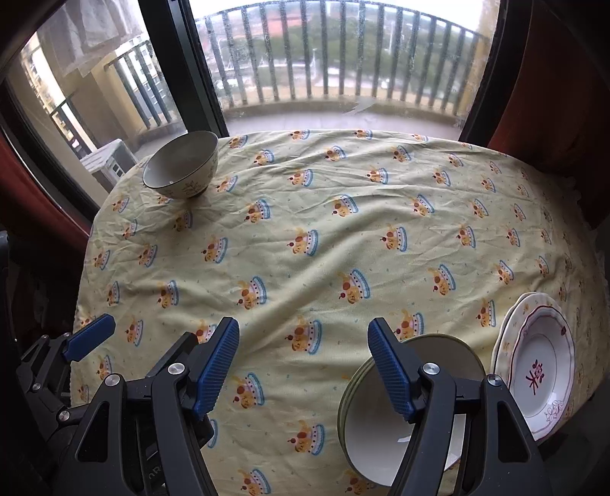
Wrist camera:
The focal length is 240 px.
Is the spot at pixel x=447, y=253 nearer to the camera than the spot at pixel x=323, y=150, or the other way round?
Answer:
spot at pixel x=447, y=253
Is it the spot at pixel x=281, y=254 or the spot at pixel x=208, y=335 that's farther from the camera?
Answer:
spot at pixel x=281, y=254
What distance is the spot at pixel x=184, y=184 from the camera at in centimeters? Just the number.
Answer:
27.5
